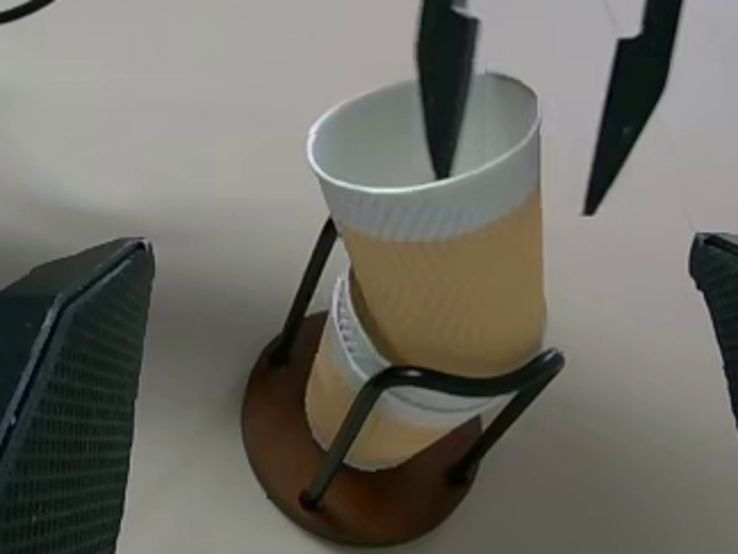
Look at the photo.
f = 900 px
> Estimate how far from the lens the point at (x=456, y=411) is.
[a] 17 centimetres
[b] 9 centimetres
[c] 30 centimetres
[c] 30 centimetres
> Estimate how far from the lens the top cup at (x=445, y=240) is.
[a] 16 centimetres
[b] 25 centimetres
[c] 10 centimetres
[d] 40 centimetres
[b] 25 centimetres
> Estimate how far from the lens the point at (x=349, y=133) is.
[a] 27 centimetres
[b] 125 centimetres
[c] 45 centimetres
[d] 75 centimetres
[a] 27 centimetres
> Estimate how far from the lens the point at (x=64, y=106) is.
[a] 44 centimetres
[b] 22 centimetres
[a] 44 centimetres
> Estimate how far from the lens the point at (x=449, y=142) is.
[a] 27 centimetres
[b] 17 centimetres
[a] 27 centimetres
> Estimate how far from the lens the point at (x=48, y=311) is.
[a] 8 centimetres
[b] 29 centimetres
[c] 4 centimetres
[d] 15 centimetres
[a] 8 centimetres
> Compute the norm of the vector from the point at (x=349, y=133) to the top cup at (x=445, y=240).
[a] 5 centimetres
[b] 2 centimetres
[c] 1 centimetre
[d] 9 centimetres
[a] 5 centimetres
